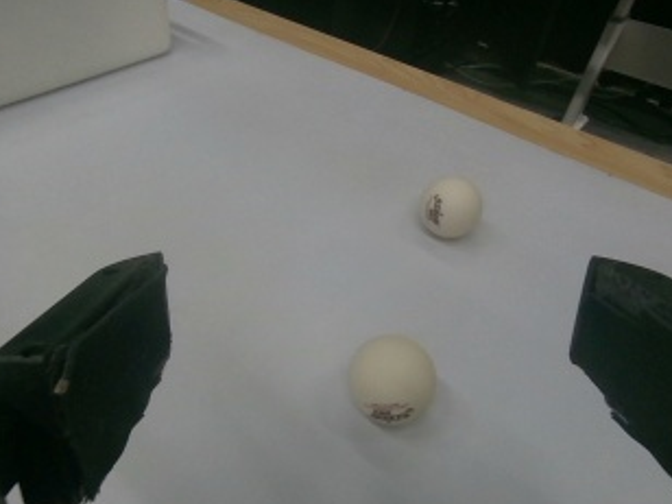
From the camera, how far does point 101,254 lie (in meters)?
0.286

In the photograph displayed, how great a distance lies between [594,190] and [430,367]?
25.1 centimetres

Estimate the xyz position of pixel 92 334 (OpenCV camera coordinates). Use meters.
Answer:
(-0.034, 0.012, 0.065)

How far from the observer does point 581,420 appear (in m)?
0.236

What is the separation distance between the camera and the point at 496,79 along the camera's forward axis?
1974mm

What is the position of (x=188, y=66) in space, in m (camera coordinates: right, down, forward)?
(-0.149, -0.188, 0.475)

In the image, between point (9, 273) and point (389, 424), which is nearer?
point (389, 424)

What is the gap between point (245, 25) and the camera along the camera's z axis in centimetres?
61.2

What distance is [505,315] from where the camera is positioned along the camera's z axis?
0.279 metres

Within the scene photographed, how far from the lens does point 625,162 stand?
44.3 cm

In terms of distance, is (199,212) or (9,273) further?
(199,212)

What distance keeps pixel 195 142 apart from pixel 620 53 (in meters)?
1.692

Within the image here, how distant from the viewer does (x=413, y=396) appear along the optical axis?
20.3cm

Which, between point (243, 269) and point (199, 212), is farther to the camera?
point (199, 212)

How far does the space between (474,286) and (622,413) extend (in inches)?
8.56

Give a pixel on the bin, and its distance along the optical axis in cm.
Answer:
(1,55), 36.4 cm

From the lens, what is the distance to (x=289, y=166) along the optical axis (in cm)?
36.7

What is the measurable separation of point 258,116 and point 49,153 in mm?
169
